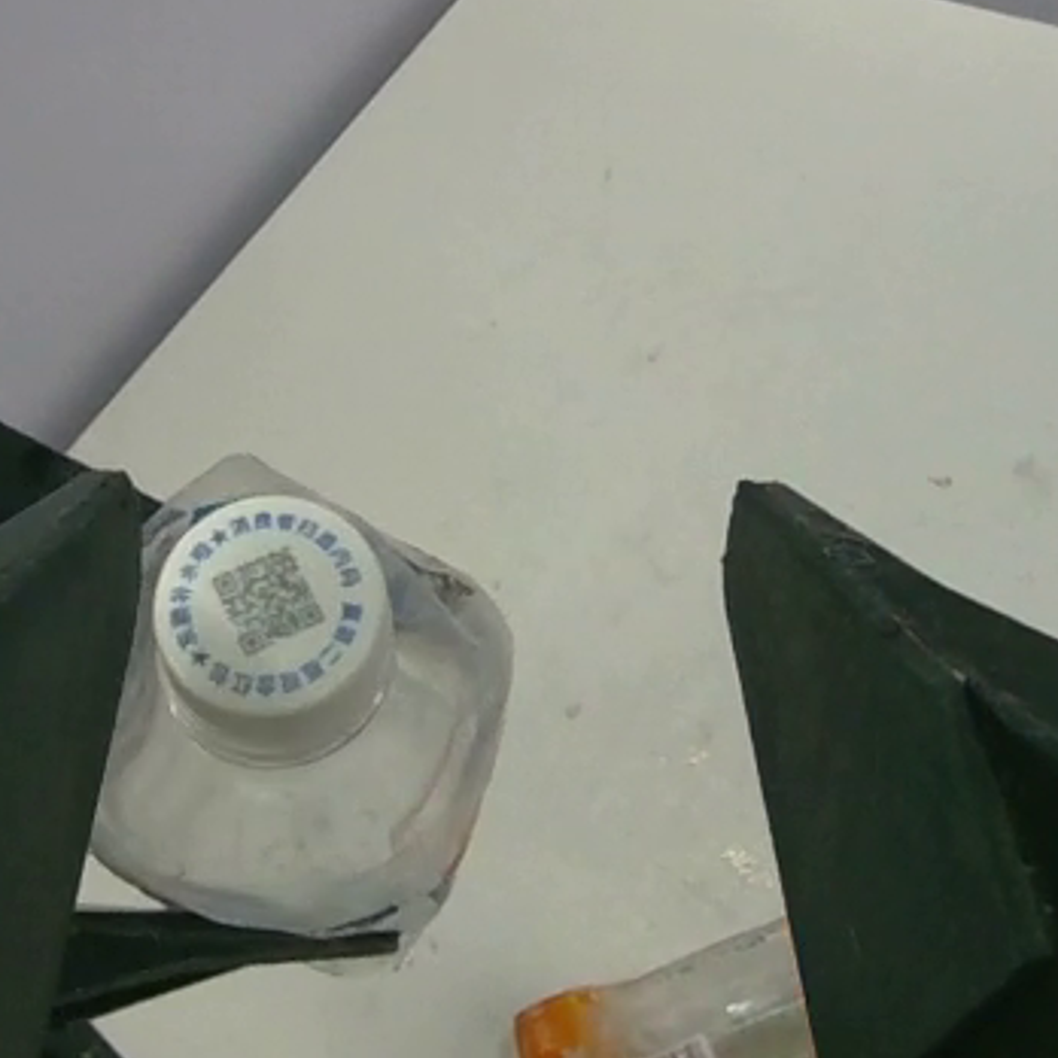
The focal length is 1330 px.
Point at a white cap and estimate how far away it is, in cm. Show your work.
Position in the image: (272, 615)
Edge pixels: (273, 497), (273, 758)
Apparent size = 758 - 497 = 261 px
Actual size ~ 3.2 cm
Distance from the camera = focal length * actual size / apparent size = 1330 * 3.2 / 261 = 16.3 cm
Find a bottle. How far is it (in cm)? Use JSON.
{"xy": [317, 682], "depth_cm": 15.8}
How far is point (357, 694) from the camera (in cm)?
16.4
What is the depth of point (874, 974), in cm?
10.0
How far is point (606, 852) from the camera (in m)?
0.56
